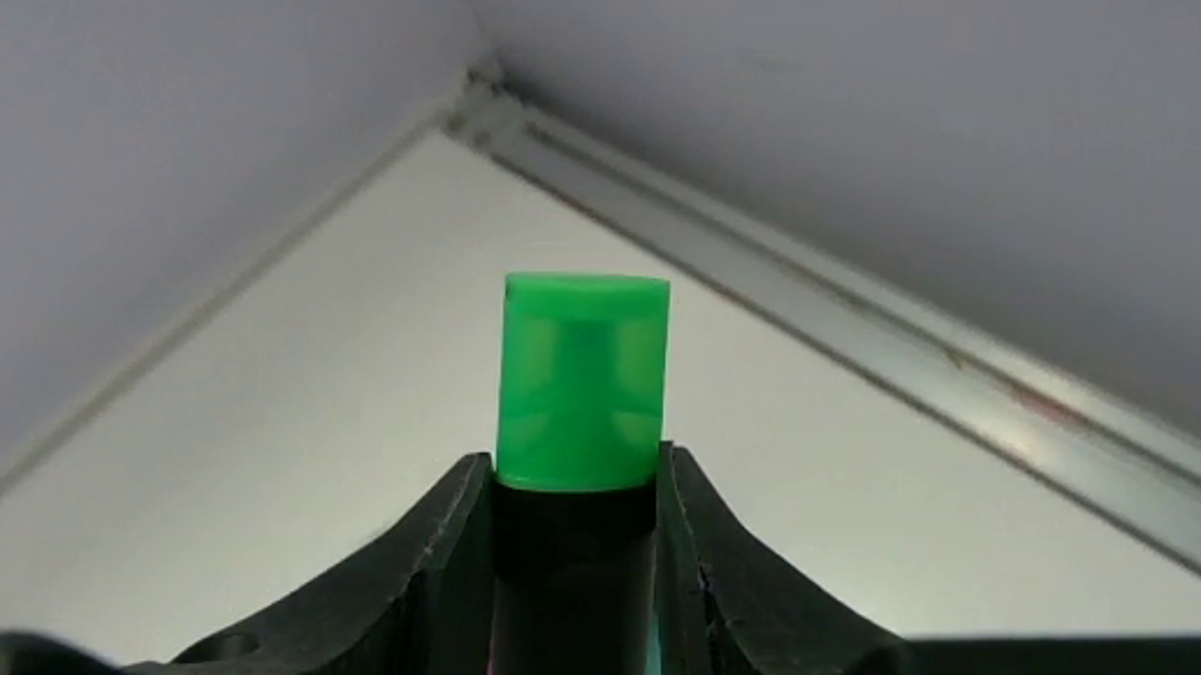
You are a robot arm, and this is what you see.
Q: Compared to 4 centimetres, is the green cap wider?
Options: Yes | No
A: No
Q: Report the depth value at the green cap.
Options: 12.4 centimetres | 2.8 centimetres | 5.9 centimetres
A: 12.4 centimetres
